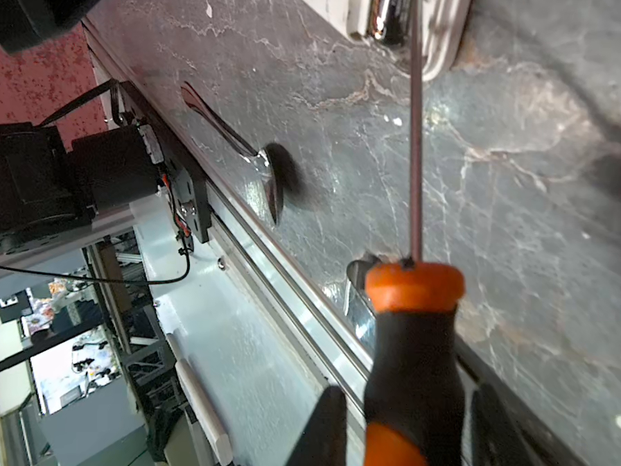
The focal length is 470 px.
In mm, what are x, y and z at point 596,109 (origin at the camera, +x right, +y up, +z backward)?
(61, 24, -88)

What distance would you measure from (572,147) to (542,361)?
0.06 meters

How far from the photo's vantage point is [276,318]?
33.6cm

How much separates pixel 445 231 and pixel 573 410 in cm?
5.9

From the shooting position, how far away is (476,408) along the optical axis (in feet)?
0.26

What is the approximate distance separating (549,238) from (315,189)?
12.5 cm

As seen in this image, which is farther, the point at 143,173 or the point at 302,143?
the point at 143,173

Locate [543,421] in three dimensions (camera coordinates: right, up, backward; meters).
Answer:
(0.072, -0.053, -0.142)

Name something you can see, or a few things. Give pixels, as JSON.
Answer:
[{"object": "orange-and-black screwdriver", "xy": [413, 377]}]

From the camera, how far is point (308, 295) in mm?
279

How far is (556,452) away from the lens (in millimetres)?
143

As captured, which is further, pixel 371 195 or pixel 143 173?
pixel 143 173

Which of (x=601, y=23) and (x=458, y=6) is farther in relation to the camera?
(x=458, y=6)

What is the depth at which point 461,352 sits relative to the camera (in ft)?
0.55

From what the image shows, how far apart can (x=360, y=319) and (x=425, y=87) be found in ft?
0.33

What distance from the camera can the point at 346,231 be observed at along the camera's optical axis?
210mm

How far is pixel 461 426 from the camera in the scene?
81mm

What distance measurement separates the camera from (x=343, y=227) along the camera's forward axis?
0.21 metres
